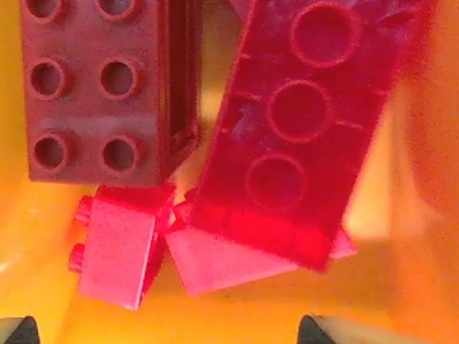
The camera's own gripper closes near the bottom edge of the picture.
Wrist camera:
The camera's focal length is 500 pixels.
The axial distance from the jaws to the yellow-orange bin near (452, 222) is 13 millimeters.
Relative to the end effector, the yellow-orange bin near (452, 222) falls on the right.
